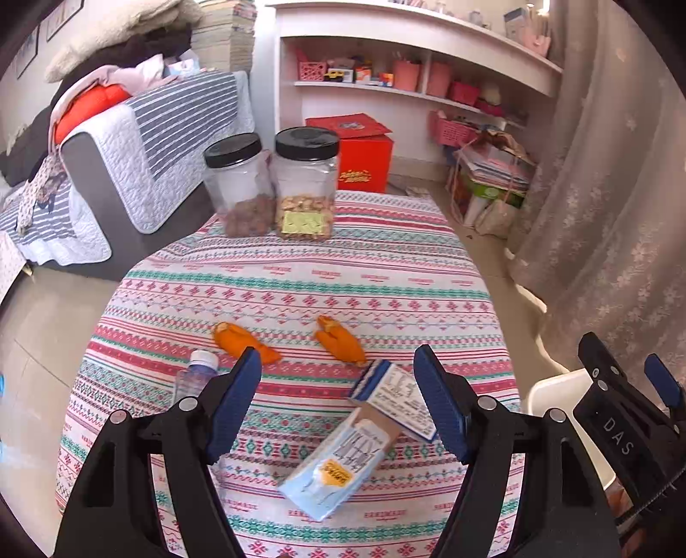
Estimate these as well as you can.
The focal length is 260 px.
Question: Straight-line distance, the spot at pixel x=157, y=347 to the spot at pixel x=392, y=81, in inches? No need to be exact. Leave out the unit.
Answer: 43

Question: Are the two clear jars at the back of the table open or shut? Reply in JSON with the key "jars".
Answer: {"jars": "shut"}

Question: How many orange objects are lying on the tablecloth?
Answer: There are two orange objects lying on the tablecloth.

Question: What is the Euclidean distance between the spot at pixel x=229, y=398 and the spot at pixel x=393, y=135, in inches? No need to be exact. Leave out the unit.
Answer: 50

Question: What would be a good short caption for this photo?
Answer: Gripper over a cluttered patterned tablecloth

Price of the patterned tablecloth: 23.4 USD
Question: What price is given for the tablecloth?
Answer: 23.4 USD

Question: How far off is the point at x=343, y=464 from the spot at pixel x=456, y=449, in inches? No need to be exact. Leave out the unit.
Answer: 7

